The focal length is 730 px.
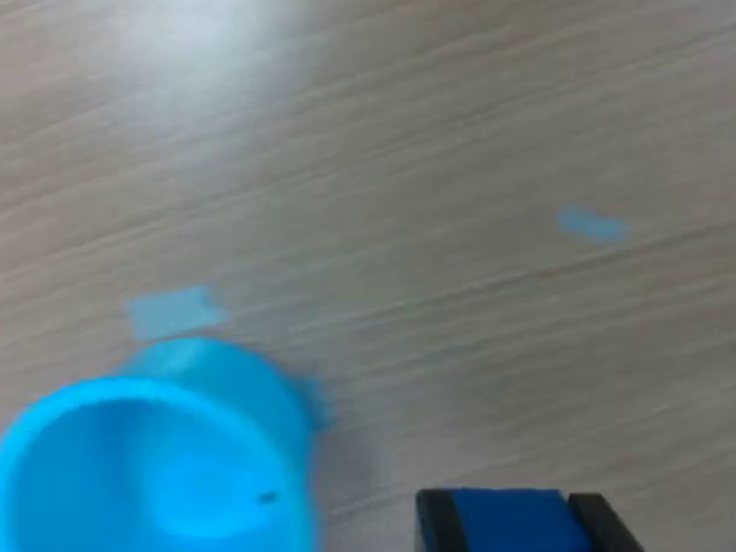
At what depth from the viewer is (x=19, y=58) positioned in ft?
0.862

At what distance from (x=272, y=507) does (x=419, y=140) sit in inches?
6.03

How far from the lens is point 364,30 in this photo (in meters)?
0.255

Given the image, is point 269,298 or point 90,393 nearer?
point 90,393

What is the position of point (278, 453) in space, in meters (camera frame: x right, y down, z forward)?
(-0.027, 0.053, 0.216)

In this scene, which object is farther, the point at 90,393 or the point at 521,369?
the point at 521,369

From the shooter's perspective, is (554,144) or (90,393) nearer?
(90,393)

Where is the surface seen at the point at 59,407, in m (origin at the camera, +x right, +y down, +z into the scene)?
(-0.088, 0.038, 0.211)

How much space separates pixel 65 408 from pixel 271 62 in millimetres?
133

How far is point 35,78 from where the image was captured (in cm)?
26.4

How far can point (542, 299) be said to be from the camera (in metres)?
0.272

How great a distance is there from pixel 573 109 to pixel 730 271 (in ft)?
0.269

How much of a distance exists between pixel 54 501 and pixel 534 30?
0.229 meters

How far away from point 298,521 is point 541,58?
0.172 m

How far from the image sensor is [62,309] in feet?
0.926

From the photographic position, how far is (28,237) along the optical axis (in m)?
0.277

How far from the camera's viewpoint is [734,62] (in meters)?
0.252

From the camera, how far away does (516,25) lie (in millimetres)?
252

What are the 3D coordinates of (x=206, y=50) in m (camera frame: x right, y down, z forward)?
(-0.057, -0.079, 0.259)

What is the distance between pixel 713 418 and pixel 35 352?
10.28 inches

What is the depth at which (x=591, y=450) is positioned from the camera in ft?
0.933
